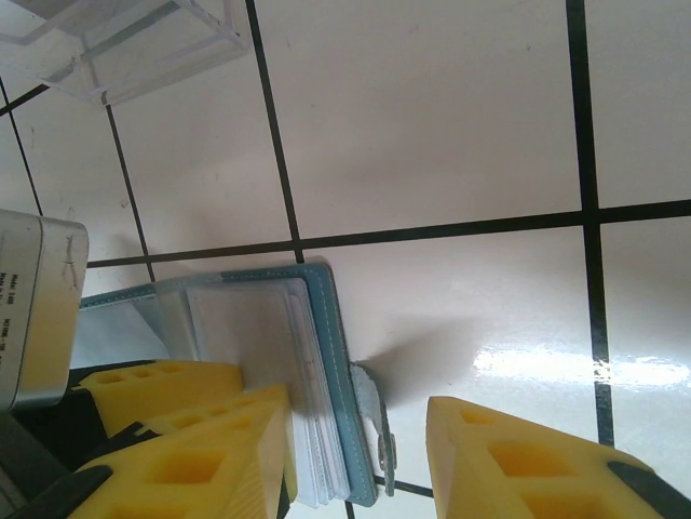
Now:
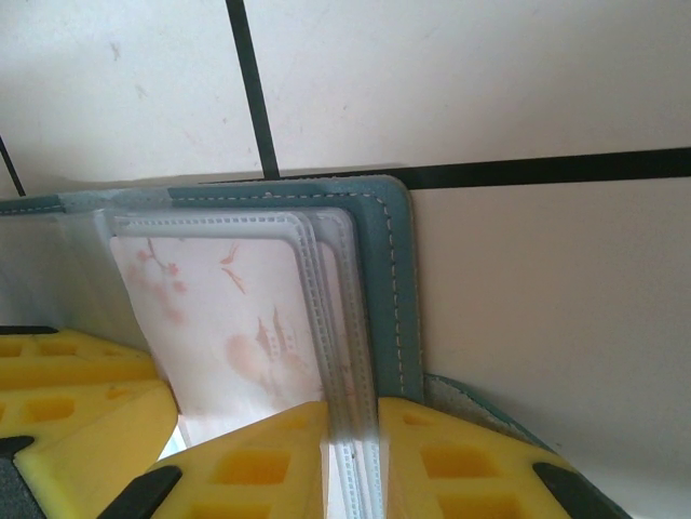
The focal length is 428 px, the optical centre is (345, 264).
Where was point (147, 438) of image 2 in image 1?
[216, 398]
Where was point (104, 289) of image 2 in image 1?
[193, 310]
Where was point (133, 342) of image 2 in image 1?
[208, 344]
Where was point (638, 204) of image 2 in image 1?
[458, 247]
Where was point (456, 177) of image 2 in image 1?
[382, 237]
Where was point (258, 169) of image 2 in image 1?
[289, 238]
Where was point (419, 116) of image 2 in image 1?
[364, 209]
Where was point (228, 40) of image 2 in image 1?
[275, 173]
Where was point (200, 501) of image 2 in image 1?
on the gripper
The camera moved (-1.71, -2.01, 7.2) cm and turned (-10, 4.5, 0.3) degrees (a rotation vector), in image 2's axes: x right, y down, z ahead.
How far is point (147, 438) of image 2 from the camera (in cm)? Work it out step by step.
In image 1: (216, 398)
Lens distortion: small
Corrected for the turn = (216, 398) rotated by (10, -4.5, -0.3) degrees = (185, 323)
Shift in y = 323 − 438 = -115 px
Pixels from centre = 323 − 264 = 59 px
Depth = (focal length × move down − pixels from centre × move ahead) / shift = (428 × (-2.01) − 59 × 7.2) / (-115) = (-860.28 − 424.8) / (-115) = -1285.08 / (-115) = 11.2 cm
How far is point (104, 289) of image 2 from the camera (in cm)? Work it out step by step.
In image 1: (193, 310)
Lens distortion: small
Corrected for the turn = (193, 310) rotated by (10, -4.5, -0.3) degrees = (155, 236)
Shift in y = 236 − 289 = -53 px
Pixels from centre = 236 − 264 = -28 px
Depth = (focal length × move down − pixels from centre × move ahead) / shift = (428 × (-2.01) − (-28) × 7.2) / (-53) = (-860.28 − (-201.6)) / (-53) = -658.68 / (-53) = 12.4 cm
